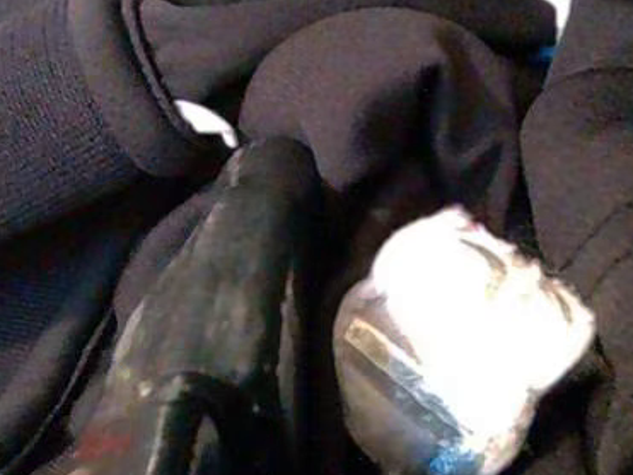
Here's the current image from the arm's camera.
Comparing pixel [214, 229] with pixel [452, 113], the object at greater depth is pixel [452, 113].
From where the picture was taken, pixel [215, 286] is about 6.3 centimetres away.
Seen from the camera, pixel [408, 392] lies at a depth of 6.8 centimetres.
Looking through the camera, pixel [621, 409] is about 6.3 centimetres away.
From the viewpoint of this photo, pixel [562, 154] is 8.9 centimetres away.
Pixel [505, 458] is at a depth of 6.9 centimetres.
